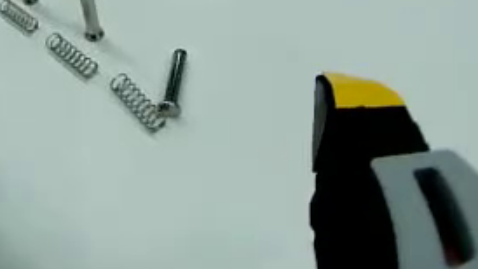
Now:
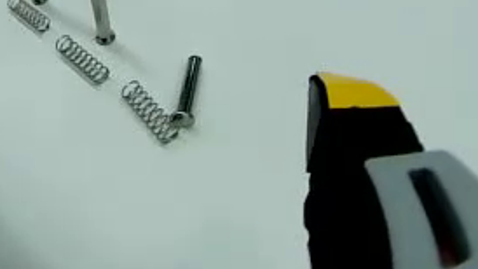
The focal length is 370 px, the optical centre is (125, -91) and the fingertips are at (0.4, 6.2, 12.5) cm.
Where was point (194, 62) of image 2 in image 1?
[179, 54]
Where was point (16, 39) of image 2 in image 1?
[6, 39]
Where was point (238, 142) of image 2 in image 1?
[225, 131]
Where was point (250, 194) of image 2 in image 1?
[239, 181]
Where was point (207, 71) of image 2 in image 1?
[192, 63]
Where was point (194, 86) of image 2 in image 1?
[180, 77]
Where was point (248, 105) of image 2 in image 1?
[234, 96]
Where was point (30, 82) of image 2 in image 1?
[21, 81]
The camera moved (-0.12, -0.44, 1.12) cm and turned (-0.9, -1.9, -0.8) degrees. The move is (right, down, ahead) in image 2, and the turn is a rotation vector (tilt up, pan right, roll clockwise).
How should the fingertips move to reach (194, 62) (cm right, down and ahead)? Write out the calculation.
Same point in image 1: (179, 54)
Lens distortion: large, but it mostly cancels out here
Corrected for the turn = (179, 54) rotated by (0.9, 1.9, 0.8) degrees = (189, 49)
Parallax in y = 49 − 62 = -13 px
Pixels from centre = 49 − (-91) = 140 px
Depth = (focal length × move down − pixels from centre × move ahead) ÷ parallax = (370 × (-0.44) − 140 × 1.12) ÷ (-13) = (-162.8 − 156.8) ÷ (-13) = -319.6 ÷ (-13) = 24.6 cm
Right of the camera ≈ 5.0 cm
Down from the camera ≈ 10.9 cm
From the fingertips = (right, down, depth) − fingertips = (5.0, 10.9, 24.6) − (0.4, 6.2, 12.5) = (4.6, 4.7, 12.1) cm
Between the fingers? no
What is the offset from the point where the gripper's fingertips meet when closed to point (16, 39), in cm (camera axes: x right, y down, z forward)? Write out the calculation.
Same point in image 1: (6, 39)
Lens distortion: too large to triangulate
Depth by eye ≈ 30.6 cm
Right of the camera ≈ -9.7 cm
Down from the camera ≈ 11.5 cm
From the fingertips = (right, down, depth) − fingertips = (-9.7, 11.5, 30.6) − (0.4, 6.2, 12.5) = (-10.1, 5.3, 18.1) cm
Between the fingers? no
